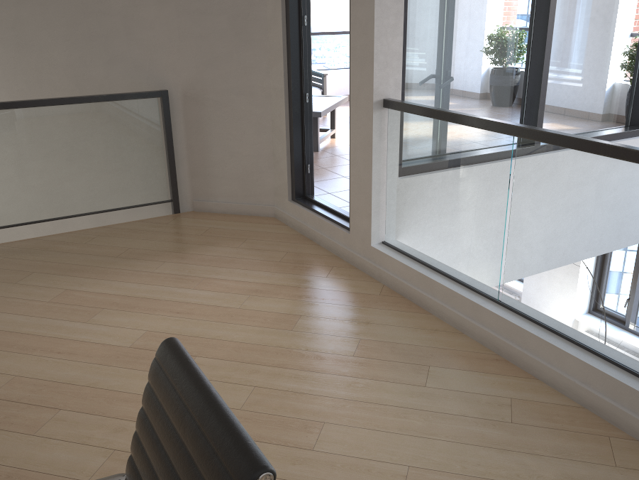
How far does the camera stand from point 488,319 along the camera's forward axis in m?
3.11

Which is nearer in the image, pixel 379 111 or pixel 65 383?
pixel 65 383

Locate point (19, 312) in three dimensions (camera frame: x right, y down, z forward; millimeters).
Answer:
(-1699, 412, 3596)

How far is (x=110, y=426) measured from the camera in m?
2.60

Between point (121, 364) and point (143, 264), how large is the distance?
1.28 m

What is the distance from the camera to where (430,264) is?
3.59m

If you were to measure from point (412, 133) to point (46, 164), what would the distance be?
9.13ft

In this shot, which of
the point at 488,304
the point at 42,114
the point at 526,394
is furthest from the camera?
the point at 42,114

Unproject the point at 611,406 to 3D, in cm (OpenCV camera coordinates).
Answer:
(119, 68, 253)

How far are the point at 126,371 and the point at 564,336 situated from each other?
6.69 ft

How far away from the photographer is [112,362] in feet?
10.1

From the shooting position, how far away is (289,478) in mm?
2291

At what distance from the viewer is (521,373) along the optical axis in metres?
2.91

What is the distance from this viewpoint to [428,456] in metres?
2.38

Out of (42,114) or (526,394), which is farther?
(42,114)

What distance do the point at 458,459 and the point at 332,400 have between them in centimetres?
62

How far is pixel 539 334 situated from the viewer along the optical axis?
2.85 meters

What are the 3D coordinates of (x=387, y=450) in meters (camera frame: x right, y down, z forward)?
(0.26, 0.82, 2.42)

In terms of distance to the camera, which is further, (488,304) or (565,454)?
(488,304)

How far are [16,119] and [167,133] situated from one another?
1.07 m

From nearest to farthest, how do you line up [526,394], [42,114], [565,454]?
[565,454], [526,394], [42,114]

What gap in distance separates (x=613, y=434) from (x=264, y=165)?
130 inches

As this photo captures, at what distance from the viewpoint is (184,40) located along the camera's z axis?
15.9ft
